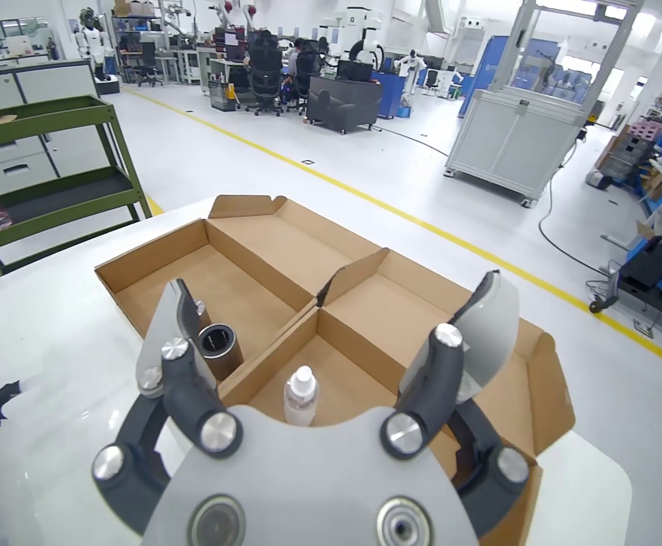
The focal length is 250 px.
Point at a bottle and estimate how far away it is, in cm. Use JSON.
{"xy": [300, 395], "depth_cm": 24.5}
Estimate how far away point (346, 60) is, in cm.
324.2
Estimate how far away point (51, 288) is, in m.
0.45
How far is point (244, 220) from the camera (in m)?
0.58
